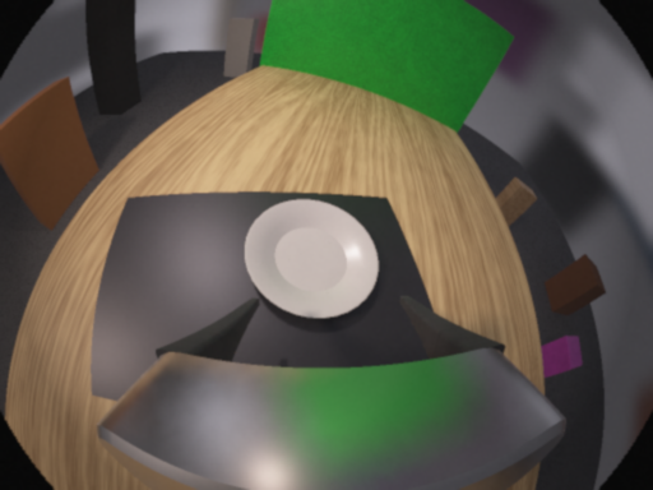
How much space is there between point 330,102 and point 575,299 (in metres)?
2.370

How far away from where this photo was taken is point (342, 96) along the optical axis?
25.03 inches

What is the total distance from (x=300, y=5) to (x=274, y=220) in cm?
86.6

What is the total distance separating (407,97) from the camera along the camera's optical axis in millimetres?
748

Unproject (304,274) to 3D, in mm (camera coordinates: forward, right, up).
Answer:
(251, -25, -33)

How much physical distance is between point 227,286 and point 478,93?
3.525ft

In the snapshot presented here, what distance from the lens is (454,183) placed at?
49.4 cm

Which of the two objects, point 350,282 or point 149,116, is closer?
point 350,282

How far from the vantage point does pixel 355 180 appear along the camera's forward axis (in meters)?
0.378

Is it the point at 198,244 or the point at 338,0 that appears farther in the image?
the point at 338,0

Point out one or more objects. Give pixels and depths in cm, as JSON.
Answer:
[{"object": "plate", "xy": [311, 258], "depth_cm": 26.5}]

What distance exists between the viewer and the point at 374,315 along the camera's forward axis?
248 millimetres

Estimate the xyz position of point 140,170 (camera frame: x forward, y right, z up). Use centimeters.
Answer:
(27.4, -30.8, 12.4)

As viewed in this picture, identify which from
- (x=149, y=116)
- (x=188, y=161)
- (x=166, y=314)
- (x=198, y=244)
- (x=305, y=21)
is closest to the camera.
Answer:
(x=166, y=314)

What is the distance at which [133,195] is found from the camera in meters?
0.246

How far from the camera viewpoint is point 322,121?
480mm

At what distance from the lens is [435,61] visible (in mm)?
595

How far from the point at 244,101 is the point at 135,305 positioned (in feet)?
1.693
